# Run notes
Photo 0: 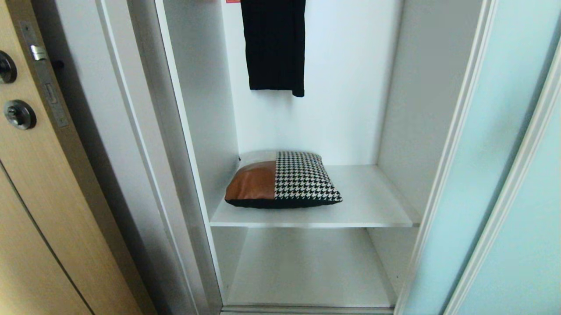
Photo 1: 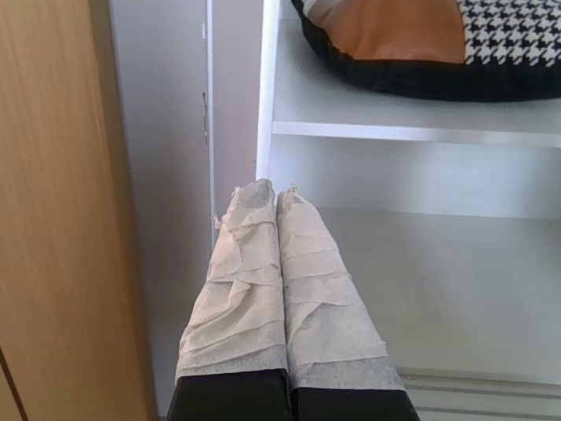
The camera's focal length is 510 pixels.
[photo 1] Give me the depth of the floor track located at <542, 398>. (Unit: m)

about 0.904 meters

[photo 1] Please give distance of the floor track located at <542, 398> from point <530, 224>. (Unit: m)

about 0.493 meters

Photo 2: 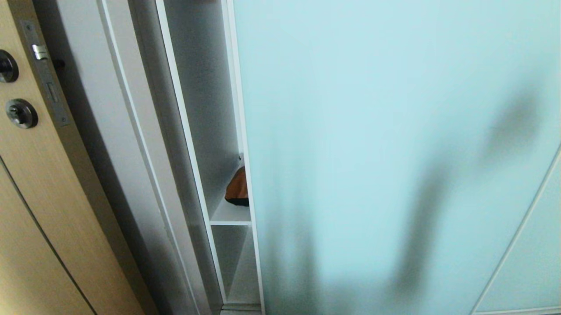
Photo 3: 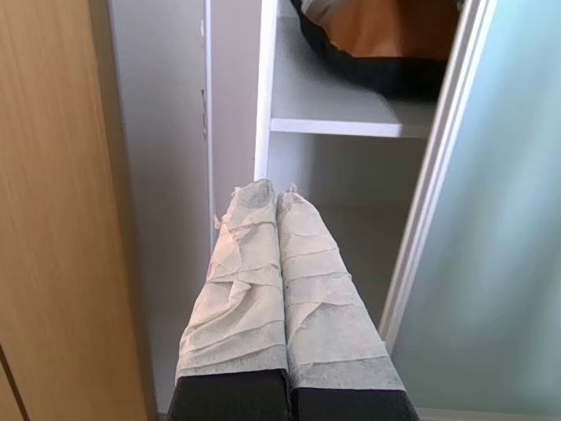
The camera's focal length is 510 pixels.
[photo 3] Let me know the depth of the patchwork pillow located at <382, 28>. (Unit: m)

about 0.665 meters

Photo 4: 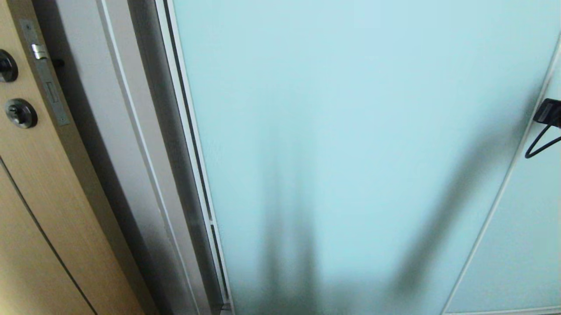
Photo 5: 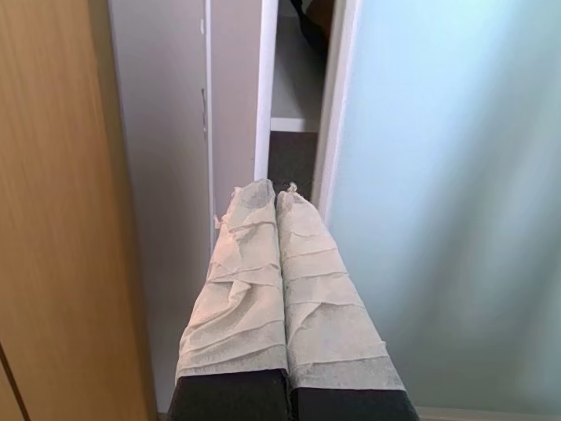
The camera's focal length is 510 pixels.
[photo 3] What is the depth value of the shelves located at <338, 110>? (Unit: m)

about 0.680 meters

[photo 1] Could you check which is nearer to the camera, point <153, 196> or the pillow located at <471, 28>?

point <153, 196>

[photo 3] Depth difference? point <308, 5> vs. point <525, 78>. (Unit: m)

about 0.264 meters

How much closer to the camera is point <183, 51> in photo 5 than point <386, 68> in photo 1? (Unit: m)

0.183 meters

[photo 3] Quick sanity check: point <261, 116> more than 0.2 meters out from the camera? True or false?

true

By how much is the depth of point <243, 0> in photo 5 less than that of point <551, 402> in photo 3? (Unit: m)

0.382 meters

